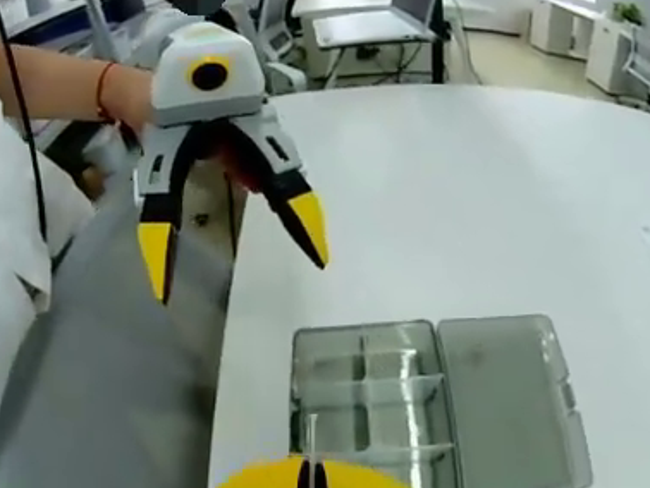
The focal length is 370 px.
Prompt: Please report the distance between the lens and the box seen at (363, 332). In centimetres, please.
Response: I'd say 29.6 centimetres.

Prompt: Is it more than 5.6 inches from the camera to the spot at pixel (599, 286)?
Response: yes

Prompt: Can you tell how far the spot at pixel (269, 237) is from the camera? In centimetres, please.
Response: It's about 44.4 centimetres away.

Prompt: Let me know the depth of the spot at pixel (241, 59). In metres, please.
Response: Depth: 0.207 metres.

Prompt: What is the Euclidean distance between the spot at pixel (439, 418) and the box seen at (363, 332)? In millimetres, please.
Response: Somewhere around 95 millimetres.

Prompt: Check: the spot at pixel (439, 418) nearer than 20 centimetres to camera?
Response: no

